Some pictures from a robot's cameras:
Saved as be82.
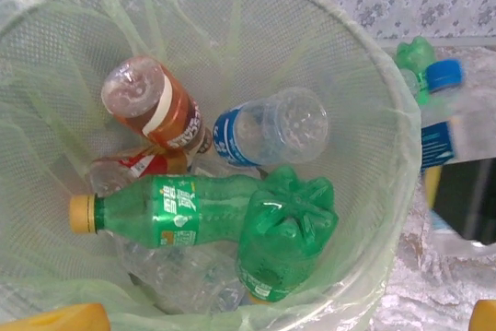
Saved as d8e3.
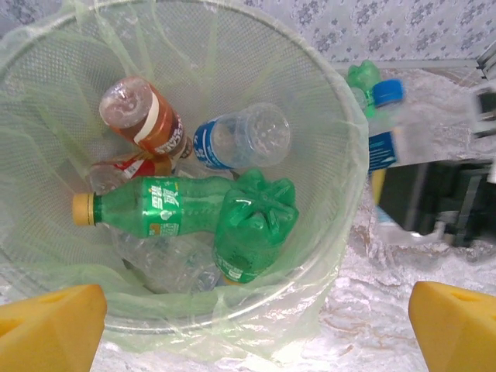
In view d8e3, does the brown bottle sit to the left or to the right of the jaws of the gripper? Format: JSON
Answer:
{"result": "left"}
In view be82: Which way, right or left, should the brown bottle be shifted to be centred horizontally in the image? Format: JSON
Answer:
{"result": "right"}
